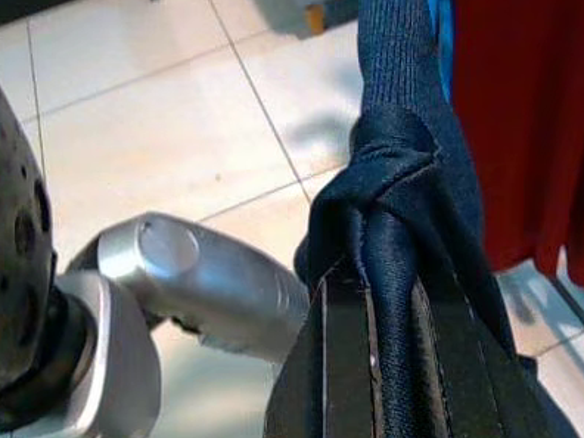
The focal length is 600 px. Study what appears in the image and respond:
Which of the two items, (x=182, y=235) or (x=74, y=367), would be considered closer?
(x=74, y=367)

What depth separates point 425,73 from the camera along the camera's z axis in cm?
12.5

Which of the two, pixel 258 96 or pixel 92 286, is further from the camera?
pixel 258 96

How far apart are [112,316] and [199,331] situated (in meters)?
0.16

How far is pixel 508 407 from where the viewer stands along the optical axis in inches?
2.79

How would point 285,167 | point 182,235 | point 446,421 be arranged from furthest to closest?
point 285,167
point 182,235
point 446,421

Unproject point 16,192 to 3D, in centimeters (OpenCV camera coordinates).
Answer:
(-12.7, -1.3, 28.3)

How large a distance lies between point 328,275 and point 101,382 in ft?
1.02

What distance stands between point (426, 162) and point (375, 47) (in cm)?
4.1

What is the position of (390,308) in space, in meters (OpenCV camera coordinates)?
(0.014, 0.012, 0.082)

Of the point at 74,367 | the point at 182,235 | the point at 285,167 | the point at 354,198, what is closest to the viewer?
the point at 354,198

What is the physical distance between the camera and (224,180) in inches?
49.77

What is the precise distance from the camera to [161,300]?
1.569 ft

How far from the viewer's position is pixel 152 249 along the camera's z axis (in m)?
0.48

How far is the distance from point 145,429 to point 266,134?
3.189 feet

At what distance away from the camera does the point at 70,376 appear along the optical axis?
14.03 inches

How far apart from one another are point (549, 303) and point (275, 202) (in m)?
0.55

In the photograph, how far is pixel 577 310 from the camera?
0.88 metres

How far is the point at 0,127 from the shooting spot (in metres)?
0.28

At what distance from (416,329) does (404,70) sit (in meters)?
0.06

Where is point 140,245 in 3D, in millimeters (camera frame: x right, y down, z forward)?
(-116, 19, 471)

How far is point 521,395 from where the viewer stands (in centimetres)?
7.3

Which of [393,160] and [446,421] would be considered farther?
[393,160]
